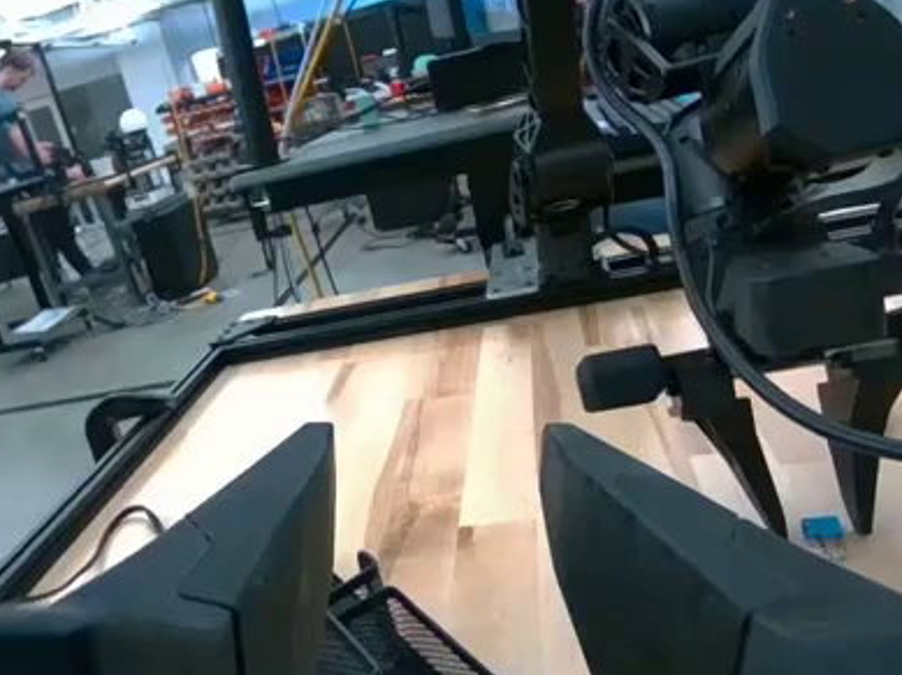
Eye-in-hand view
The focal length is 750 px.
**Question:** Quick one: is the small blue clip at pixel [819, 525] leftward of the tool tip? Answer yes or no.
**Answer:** No.

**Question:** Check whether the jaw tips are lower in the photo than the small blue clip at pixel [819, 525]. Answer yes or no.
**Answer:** No.

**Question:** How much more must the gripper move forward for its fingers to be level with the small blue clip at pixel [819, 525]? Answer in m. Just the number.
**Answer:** 0.196

